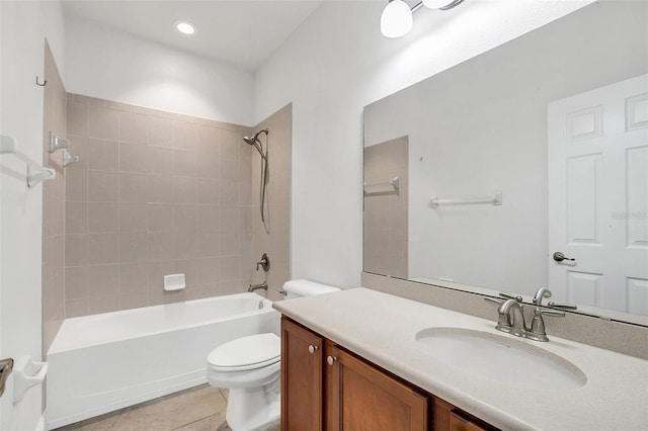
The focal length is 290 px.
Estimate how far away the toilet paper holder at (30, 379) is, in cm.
98.2
